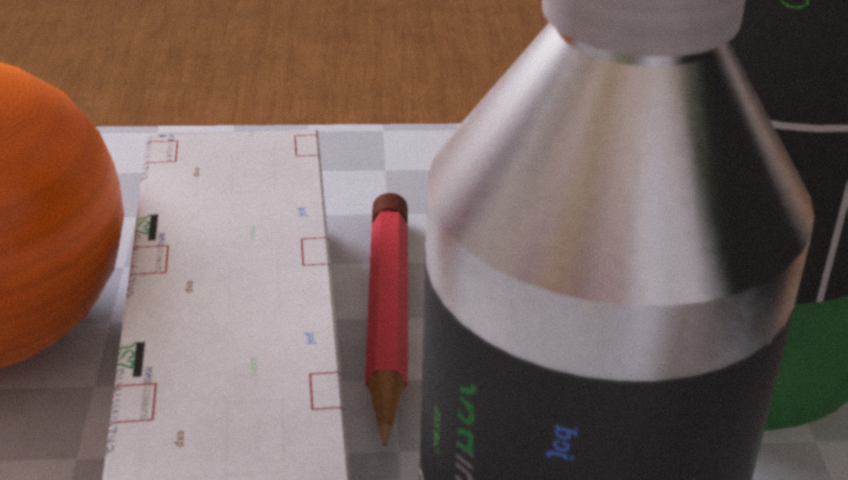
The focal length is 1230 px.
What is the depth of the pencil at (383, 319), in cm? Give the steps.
Actual size ≈ 1.0 cm
Endpoints: (368, 319), (407, 319)
Apparent size = 407 - 368 = 39 px
Distance from the camera = focal length × actual size / apparent size = 1230 × 1.0 / 39 = 31.5 cm
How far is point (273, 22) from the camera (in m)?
2.001
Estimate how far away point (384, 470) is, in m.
0.293
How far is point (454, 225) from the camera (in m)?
0.194
